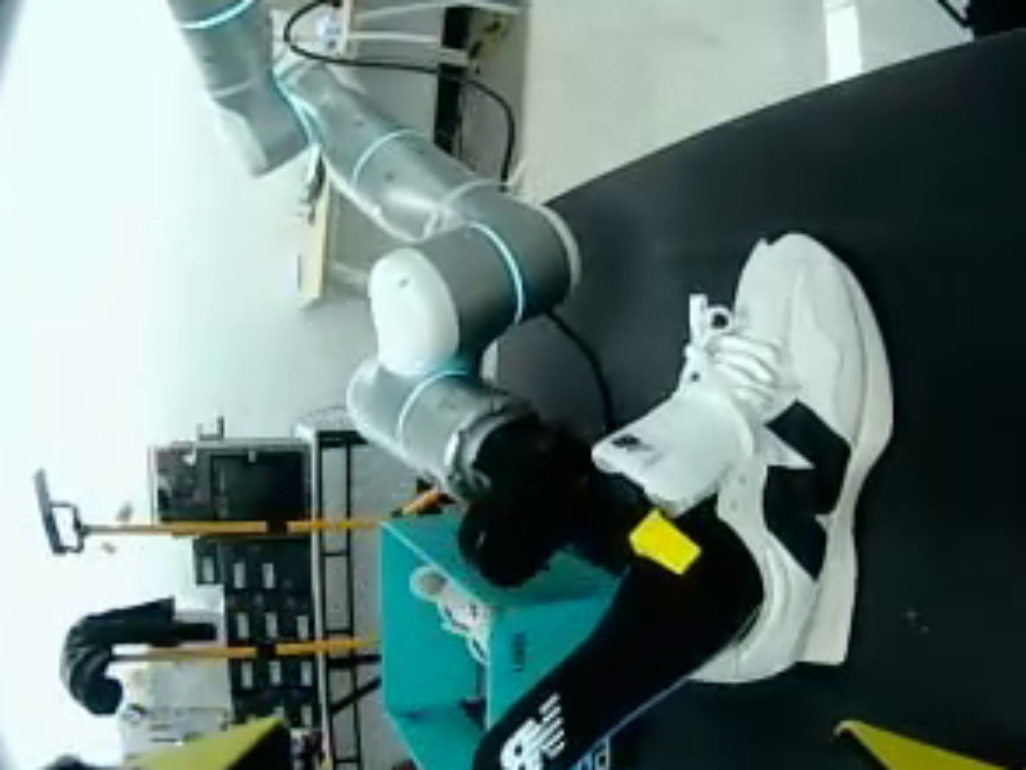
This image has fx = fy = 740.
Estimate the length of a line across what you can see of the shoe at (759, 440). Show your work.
Physical size ~ 23.5 cm
Opposite edges: (694, 303), (849, 629)
Size in the image = sqrt((849 - 694)**2 + (629 - 303)**2) = 361 px
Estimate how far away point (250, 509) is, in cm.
280.6
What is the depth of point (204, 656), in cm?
265.3
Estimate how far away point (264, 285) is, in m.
3.117
